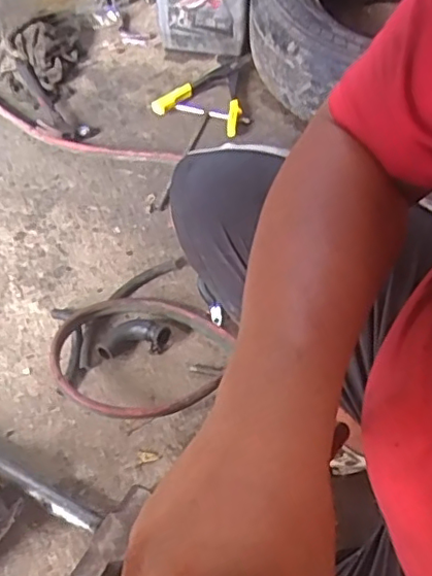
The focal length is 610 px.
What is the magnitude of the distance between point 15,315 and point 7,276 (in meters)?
0.09

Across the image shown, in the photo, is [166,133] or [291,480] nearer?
[291,480]

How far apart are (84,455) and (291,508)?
69.4 centimetres

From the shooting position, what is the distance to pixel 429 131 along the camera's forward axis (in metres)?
0.35

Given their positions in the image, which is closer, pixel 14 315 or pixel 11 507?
pixel 11 507

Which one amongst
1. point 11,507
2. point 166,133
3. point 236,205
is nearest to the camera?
point 236,205

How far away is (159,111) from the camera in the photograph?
4.477ft

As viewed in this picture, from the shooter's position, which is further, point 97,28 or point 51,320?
point 97,28

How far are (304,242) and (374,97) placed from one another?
98 mm

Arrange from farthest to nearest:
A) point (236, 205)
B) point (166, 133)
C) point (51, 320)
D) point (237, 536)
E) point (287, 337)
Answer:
point (166, 133), point (51, 320), point (236, 205), point (287, 337), point (237, 536)

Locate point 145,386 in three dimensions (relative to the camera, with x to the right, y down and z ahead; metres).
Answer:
(-0.112, 0.159, 0.970)

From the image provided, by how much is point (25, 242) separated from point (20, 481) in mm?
467

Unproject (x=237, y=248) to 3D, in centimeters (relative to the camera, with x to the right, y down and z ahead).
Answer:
(2.0, -3.6, 56.5)

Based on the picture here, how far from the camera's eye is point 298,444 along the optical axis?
28.4 cm

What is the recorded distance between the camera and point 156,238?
3.776 feet

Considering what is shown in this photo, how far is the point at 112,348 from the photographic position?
987mm

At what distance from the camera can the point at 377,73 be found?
0.37 meters

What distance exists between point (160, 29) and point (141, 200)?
22.63 inches

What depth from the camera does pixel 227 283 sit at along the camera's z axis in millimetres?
578

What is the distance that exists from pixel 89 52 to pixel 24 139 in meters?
0.34

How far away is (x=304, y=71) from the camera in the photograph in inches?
48.74

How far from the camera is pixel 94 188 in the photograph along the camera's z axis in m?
1.23

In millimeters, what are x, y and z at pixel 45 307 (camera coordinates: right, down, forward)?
(-293, 35, 1050)
